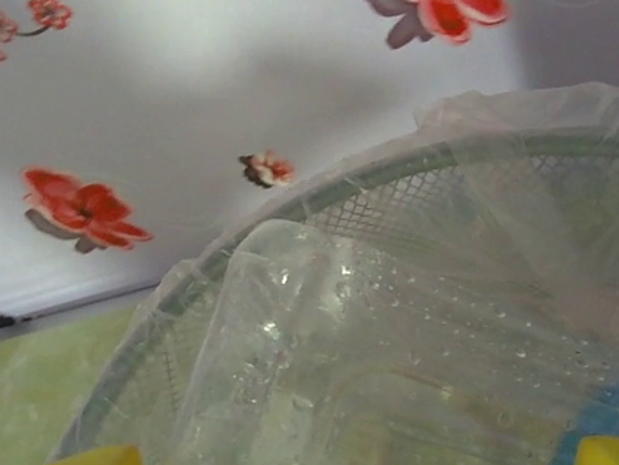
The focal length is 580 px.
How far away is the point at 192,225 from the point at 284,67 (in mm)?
188

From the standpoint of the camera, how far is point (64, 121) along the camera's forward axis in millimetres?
392

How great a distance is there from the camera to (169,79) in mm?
366

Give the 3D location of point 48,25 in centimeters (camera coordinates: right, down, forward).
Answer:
(-14.4, -11.4, 33.0)

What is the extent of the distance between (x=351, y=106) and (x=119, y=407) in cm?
26.2

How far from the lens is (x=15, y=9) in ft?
1.052

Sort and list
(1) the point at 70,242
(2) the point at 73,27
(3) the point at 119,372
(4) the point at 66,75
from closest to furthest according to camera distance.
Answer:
1. (3) the point at 119,372
2. (2) the point at 73,27
3. (4) the point at 66,75
4. (1) the point at 70,242

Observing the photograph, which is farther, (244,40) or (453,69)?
(453,69)

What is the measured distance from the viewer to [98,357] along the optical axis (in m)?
0.548

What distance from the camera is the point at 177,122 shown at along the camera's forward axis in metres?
0.397

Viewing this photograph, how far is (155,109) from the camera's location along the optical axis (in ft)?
1.266

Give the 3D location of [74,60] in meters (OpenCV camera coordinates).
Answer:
(-0.137, -0.101, 0.350)

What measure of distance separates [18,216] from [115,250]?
8.3 centimetres

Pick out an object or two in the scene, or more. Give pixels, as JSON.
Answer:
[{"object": "clear plastic bottle", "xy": [376, 437]}]

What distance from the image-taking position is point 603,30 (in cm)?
34.4

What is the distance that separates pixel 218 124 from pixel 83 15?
0.351 ft

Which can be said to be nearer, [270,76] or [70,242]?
[270,76]

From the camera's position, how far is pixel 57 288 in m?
0.580
